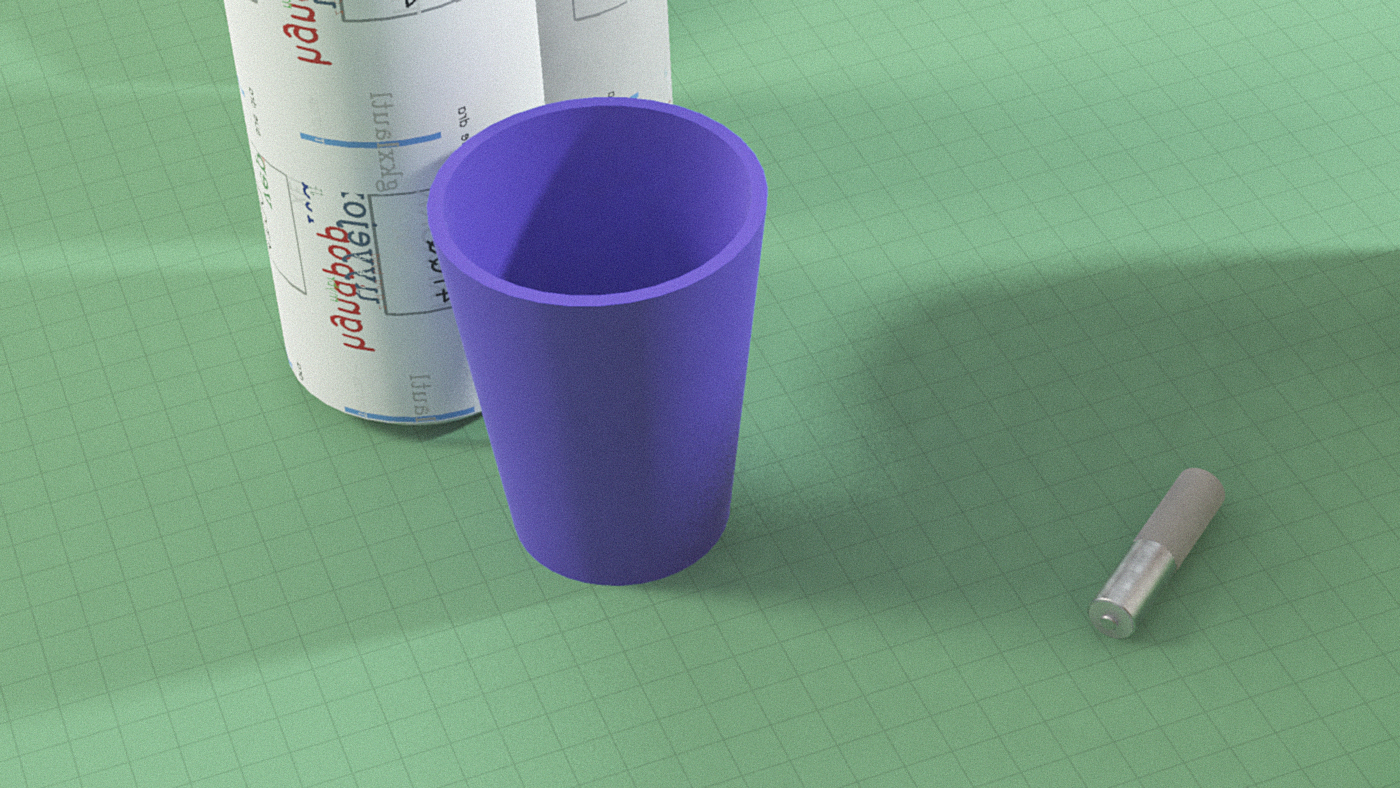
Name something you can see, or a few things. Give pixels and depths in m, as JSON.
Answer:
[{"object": "cup", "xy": [609, 371], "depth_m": 0.536}]

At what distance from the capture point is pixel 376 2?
1.783 ft

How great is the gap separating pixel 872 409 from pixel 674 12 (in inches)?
6.40

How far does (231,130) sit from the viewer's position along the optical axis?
2.324 ft

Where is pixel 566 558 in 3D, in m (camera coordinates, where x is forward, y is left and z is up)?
(0.582, 0.027, -0.034)

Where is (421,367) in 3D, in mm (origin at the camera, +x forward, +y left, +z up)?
(605, 59, 6)

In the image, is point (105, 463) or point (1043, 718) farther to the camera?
point (105, 463)

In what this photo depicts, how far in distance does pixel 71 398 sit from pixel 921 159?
209 millimetres

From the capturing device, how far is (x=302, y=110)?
564 mm

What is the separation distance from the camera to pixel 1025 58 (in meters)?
0.719

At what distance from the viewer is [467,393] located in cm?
61.3

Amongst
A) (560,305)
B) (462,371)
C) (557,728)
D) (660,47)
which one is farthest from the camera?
(660,47)

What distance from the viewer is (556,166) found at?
575 millimetres

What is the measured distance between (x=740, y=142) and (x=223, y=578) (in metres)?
0.142

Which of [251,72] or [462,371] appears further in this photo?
[462,371]

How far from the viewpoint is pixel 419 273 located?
58.8 cm

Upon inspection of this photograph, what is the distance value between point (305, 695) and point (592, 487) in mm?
71

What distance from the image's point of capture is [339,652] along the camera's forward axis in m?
0.574
